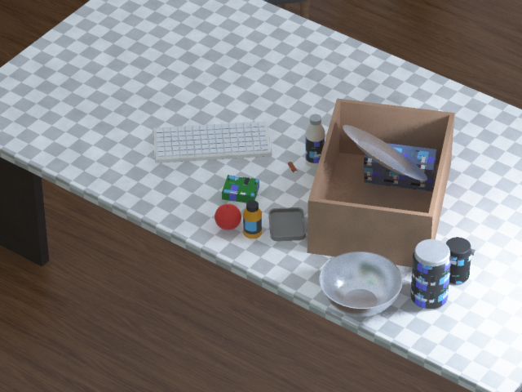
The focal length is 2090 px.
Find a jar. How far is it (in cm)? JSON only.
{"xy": [431, 273], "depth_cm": 488.4}
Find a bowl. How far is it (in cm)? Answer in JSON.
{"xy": [360, 282], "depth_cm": 502.0}
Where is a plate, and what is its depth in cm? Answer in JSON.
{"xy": [384, 153], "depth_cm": 517.2}
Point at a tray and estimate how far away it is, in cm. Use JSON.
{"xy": [287, 224], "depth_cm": 518.9}
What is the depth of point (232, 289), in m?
6.371
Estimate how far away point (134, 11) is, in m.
5.869
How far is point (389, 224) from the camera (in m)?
5.001
